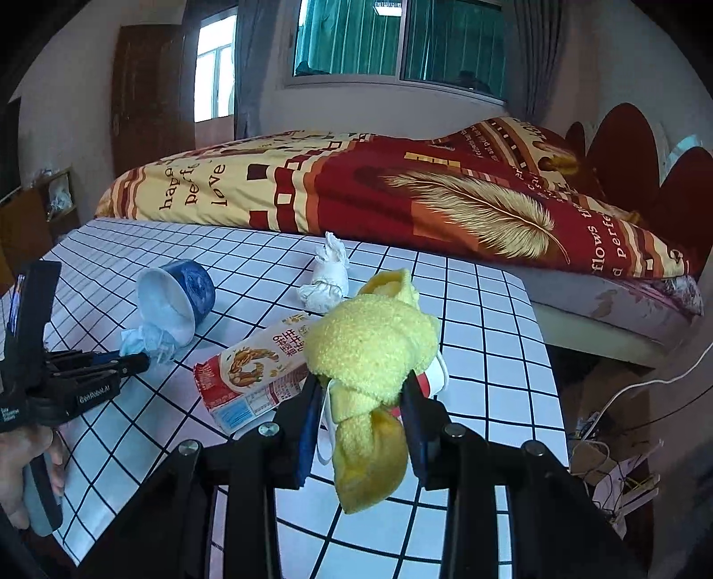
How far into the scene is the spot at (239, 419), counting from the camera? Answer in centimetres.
16.8 cm

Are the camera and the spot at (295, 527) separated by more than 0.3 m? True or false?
false

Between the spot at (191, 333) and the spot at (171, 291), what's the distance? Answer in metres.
0.044 m

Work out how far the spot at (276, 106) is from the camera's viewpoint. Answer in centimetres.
155.6 cm

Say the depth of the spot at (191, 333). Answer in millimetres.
224 mm

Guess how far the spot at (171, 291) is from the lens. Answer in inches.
8.2 in

